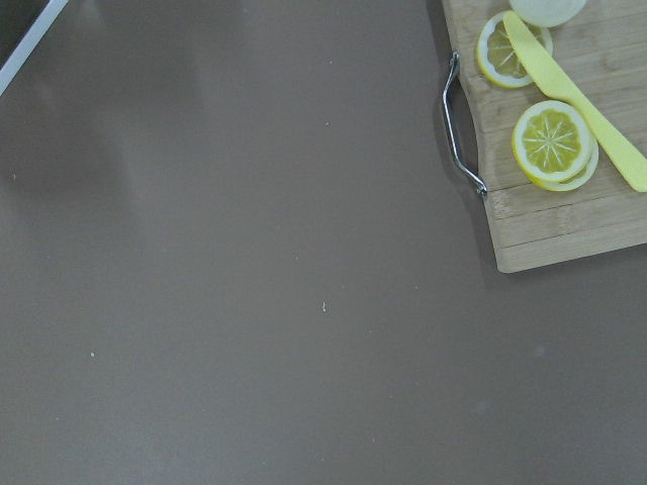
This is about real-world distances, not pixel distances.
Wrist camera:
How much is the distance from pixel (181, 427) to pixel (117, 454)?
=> 5.5 cm
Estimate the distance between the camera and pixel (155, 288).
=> 37.2 cm
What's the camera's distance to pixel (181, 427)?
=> 37.3 cm
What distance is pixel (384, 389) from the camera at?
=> 37.6 cm
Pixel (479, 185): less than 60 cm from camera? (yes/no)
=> yes
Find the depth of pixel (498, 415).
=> 37.8 cm
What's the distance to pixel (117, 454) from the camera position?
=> 37.2 cm
